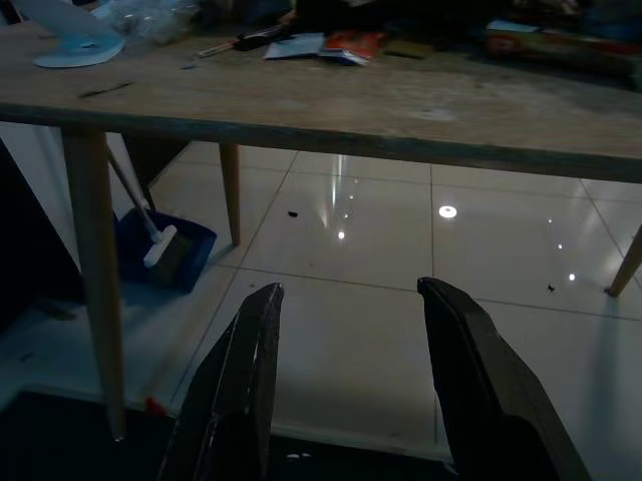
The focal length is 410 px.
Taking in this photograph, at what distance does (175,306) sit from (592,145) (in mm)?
1061

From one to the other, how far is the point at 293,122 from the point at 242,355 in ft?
0.725

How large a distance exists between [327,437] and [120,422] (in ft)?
1.350

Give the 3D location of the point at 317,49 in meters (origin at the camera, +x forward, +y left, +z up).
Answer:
(0.397, 0.005, 0.180)

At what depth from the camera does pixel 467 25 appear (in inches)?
15.77

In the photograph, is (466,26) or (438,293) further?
(466,26)

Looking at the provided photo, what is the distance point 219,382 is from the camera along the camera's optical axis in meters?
0.072

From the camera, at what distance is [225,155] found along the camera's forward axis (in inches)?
39.53

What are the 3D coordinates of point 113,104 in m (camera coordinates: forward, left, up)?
(0.312, 0.161, 0.100)

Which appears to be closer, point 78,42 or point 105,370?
point 78,42

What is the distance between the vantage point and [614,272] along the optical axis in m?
1.165

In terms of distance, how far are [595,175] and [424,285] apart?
0.200 metres

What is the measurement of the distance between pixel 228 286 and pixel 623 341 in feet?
3.339

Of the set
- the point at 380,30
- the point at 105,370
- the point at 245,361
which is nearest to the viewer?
the point at 245,361

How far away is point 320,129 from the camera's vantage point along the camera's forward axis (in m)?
0.267

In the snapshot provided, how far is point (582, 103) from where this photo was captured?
294 millimetres

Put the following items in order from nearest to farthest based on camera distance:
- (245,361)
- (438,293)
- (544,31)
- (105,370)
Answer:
(245,361)
(438,293)
(544,31)
(105,370)

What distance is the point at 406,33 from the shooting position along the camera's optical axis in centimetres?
42.4

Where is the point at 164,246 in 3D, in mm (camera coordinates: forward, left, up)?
(1149, 448, -32)

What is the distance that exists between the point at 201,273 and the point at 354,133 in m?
1.033

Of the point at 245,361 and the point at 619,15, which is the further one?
the point at 619,15

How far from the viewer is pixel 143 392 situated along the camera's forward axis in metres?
0.905

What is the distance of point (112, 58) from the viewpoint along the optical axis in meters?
0.405
